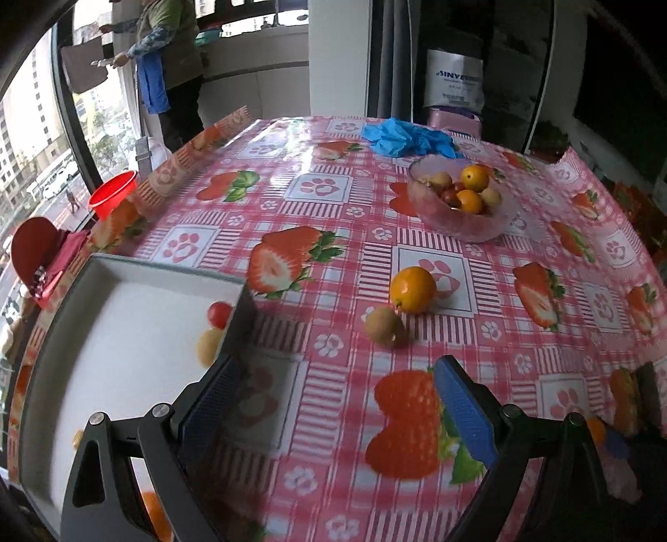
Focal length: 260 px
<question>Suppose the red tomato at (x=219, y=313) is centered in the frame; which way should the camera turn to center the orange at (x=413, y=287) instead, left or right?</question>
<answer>Right</answer>
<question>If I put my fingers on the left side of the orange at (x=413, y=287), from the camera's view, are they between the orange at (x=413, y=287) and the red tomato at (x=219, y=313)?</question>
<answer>Yes</answer>
